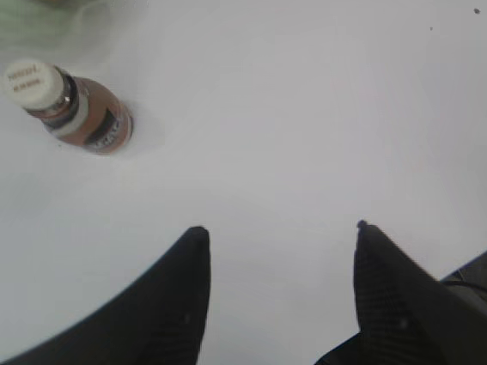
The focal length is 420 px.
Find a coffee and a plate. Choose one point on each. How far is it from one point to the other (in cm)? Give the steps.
Coffee: pixel (73, 107), depth: about 30.2 cm
Plate: pixel (94, 13), depth: about 44.0 cm
Gap in the image plane: about 11.8 cm
Depth gap = 44.0 - 30.2 = 13.8 cm
Distance = sqrt(gap in the image plane^2 + depth gap^2) = sqrt(11.8^2 + 13.8^2) = 18.2 cm
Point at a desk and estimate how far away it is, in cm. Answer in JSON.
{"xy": [326, 107], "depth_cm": 45.2}
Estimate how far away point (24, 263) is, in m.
0.401
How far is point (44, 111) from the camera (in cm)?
28.1
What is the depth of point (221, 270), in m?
0.419
